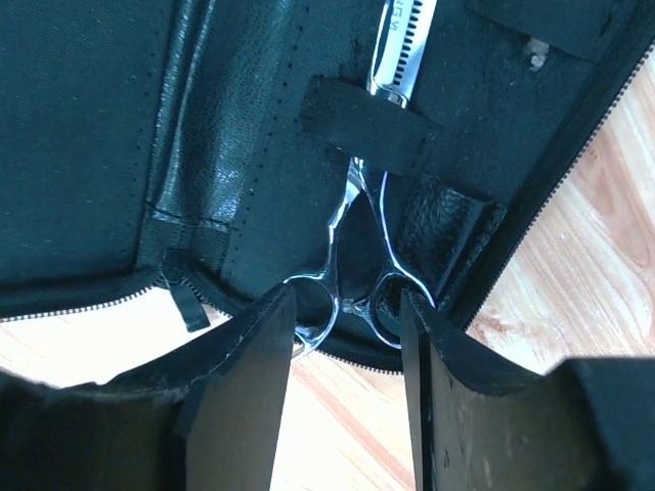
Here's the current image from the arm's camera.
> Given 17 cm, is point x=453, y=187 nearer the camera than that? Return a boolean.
True
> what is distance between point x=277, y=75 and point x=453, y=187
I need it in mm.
63 mm
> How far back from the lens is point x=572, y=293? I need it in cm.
16.0 cm
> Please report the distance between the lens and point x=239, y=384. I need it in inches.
3.4 in
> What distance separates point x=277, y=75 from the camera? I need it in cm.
12.7 cm
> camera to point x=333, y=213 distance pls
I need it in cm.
14.5 cm
